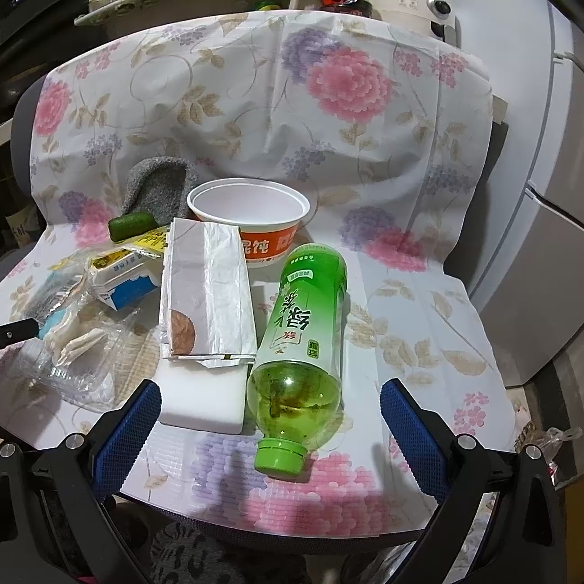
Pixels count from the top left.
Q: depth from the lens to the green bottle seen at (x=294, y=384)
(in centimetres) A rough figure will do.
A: about 17 cm
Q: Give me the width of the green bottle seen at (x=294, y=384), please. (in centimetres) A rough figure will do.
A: about 6 cm
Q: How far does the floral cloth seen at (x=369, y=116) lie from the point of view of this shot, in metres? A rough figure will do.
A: about 0.27 m
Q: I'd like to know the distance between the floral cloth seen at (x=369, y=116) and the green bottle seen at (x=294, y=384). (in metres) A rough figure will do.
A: about 0.33 m
